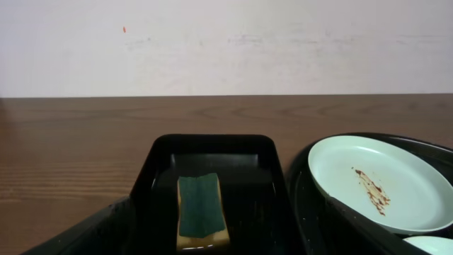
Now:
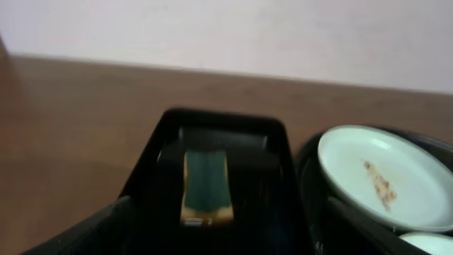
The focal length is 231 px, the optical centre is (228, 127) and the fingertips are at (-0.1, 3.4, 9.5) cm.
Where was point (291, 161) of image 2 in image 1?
[282, 176]
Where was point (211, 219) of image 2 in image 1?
[207, 245]
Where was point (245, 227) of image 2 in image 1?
[242, 248]
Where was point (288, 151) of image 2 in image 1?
[278, 166]
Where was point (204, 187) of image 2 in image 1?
[198, 211]
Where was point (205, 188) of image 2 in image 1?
[199, 212]
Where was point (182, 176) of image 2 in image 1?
[176, 202]
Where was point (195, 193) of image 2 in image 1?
[189, 218]
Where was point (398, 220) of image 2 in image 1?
[394, 225]
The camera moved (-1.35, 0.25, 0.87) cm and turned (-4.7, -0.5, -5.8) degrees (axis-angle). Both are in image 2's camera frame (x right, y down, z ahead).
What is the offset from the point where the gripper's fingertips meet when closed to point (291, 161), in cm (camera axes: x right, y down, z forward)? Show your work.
Same point in image 1: (282, 176)
Lens distortion: small
Corrected for the turn = (282, 176) rotated by (4.7, 0.5, 5.8) degrees = (279, 162)
Shift in x = 279 - 291 = -12 px
Pixels from centre = 279 - 228 = 51 px
Depth = (focal length × move right - pixels from centre × move ahead) / shift = (231 × (-1.35) - 51 × 0.87) / (-12) = (-311.85 - 44.37) / (-12) = -356.22 / (-12) = 29.7 cm
Right of the camera = (x - centre x) × depth / focal length = (291 - 228) × 29.7 / 231 = 8.1 cm
Down from the camera = (y - centre y) × depth / focal length = (161 - 127) × 29.7 / 231 = 4.4 cm
Offset = (right, down, depth) - fingertips = (8.1, 4.4, 29.7) - (-0.1, 3.4, 9.5) = (8.2, 1.0, 20.2) cm
Would the fingertips close on that exact spot? no
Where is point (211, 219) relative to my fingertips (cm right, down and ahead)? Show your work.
Same point in image 1: (207, 245)
Lens distortion: small
Corrected for the turn = (207, 245) rotated by (4.7, 0.5, 5.8) degrees = (199, 219)
Shift in x = 199 - 211 = -12 px
Pixels from centre = 199 - 228 = -29 px
Depth = (focal length × move right - pixels from centre × move ahead) / shift = (231 × (-1.35) - (-29) × 0.87) / (-12) = (-311.85 - (-25.23)) / (-12) = -286.62 / (-12) = 23.9 cm
Right of the camera = (x - centre x) × depth / focal length = (211 - 228) × 23.9 / 231 = -1.8 cm
Down from the camera = (y - centre y) × depth / focal length = (219 - 127) × 23.9 / 231 = 9.5 cm
Offset = (right, down, depth) - fingertips = (-1.8, 9.5, 23.9) - (-0.1, 3.4, 9.5) = (-1.7, 6.1, 14.4) cm
Would the fingertips close on that exact spot? no
